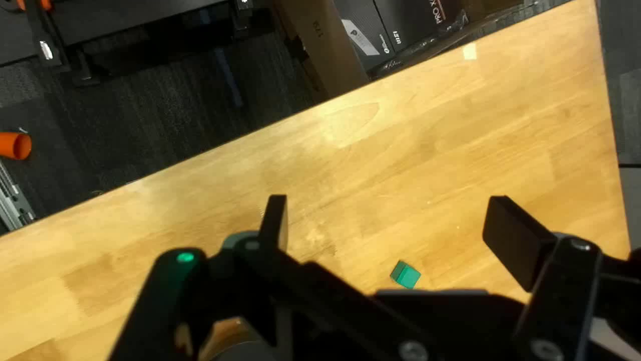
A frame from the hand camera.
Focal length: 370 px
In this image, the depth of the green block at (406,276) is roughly 600 millimetres.
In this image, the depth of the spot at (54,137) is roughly 1246 millimetres.
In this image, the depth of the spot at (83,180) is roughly 1286 millimetres.
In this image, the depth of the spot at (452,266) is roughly 634 millimetres.
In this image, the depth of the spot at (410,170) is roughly 587 millimetres.
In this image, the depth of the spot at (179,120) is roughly 1334 millimetres.
